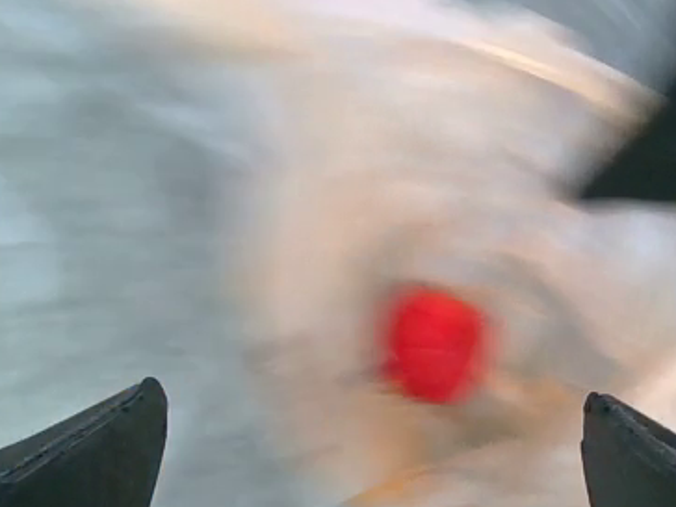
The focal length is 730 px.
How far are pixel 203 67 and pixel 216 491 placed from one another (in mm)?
261

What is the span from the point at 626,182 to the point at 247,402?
0.245 metres

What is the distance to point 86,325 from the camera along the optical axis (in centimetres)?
42.2

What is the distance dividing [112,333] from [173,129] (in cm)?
13.1

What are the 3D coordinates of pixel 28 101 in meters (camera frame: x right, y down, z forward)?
(-0.179, -0.088, 0.448)

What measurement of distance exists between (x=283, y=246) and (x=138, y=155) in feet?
0.332

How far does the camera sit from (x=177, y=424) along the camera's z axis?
0.418 m

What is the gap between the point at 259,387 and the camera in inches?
17.08

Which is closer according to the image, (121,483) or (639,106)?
(121,483)

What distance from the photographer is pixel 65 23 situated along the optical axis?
1.526 ft

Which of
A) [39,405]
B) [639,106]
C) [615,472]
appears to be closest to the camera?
[615,472]

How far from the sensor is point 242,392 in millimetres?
431

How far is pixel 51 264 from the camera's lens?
426mm

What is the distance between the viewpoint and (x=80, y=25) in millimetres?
467

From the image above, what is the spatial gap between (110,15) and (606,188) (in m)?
0.322

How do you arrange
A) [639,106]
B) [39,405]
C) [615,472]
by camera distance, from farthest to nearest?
[39,405]
[639,106]
[615,472]

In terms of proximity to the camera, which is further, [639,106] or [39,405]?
[39,405]

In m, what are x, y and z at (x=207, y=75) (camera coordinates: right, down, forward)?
(-0.081, -0.111, 0.477)

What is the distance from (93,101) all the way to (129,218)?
7.5 centimetres

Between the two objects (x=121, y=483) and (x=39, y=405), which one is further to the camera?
(x=39, y=405)

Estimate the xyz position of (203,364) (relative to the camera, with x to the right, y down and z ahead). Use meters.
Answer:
(-0.078, 0.066, 0.430)

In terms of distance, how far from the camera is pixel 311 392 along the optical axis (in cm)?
43.9

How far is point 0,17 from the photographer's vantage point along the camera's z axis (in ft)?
1.499
